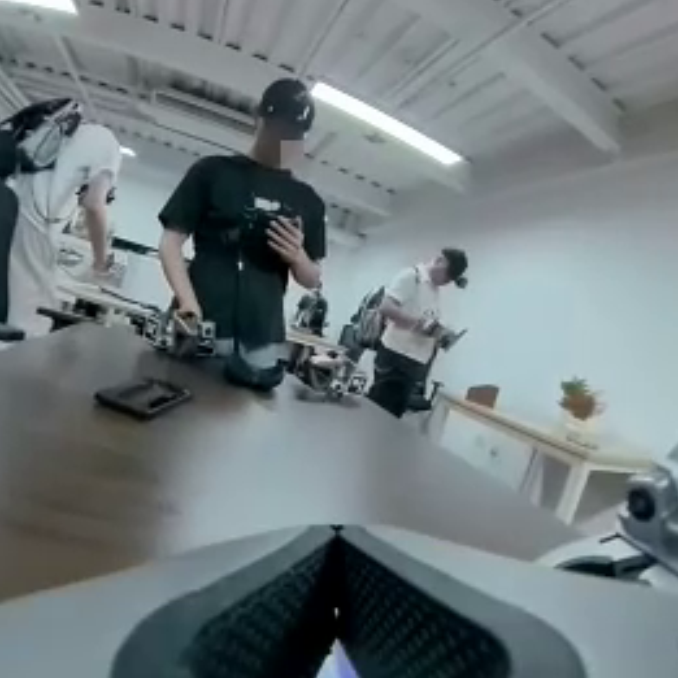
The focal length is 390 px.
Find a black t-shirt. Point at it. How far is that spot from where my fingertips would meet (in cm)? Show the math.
Where the fingertips would meet: pixel (353, 509), depth: about 11.0 cm
Black t-shirt: pixel (245, 250), depth: about 107.5 cm
Ahead = object depth - fingertip depth = 107.5 - 11.0 = 96.5 cm
Right of the fingertips: about -23.6 cm
Down from the fingertips: about -27.4 cm
Total distance = sqrt(ahead^2 + right^2 + down^2) = sqrt(96.5^2 + (-23.6)^2 + (-27.4)^2) = 103.1 cm
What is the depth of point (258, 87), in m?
2.976
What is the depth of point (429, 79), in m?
2.613
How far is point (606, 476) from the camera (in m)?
1.856
